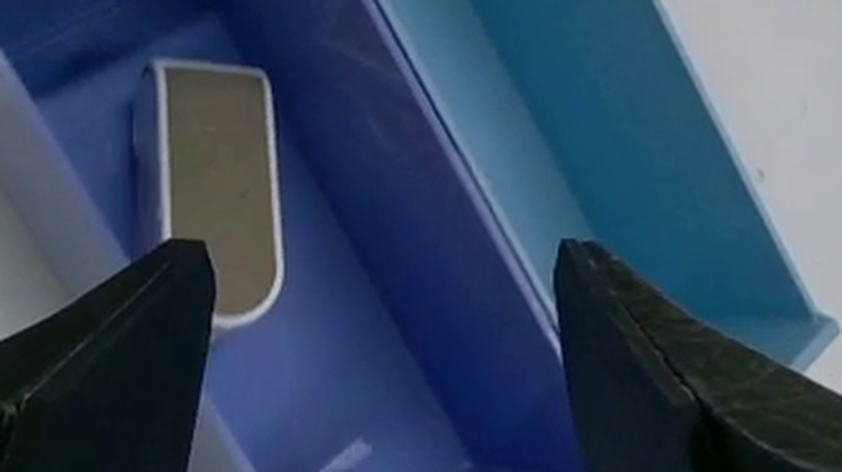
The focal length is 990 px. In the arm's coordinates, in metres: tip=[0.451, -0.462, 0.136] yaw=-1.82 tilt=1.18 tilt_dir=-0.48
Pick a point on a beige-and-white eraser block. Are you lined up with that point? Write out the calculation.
Beige-and-white eraser block: at (219, 189)
Where the gripper would land if it went straight down: (233, 296)
Error right in the image ≈ -0.002 m
Error up in the image ≈ 0.024 m
Image right, in the arm's axes = (cos(yaw), sin(yaw)) = (cos(-1.82), sin(-1.82)) = (-0.247, -0.969)
Image up, in the arm's axes = (-sin(yaw), cos(yaw)) = (0.969, -0.247)
Move = error right × image right + error up × image up = -0.002 × (-0.247, -0.969) + 0.024 × (0.969, -0.247) = (0.024, -0.004) m
Goal = tip + move = (0.451, -0.462) + (0.024, -0.004) = (0.475, -0.466) m
Length of the move = √(0.024² + (-0.004)²) = 0.024 m
Lined up (within 0.02 m)? 0.024 ≥ 0.02, so no
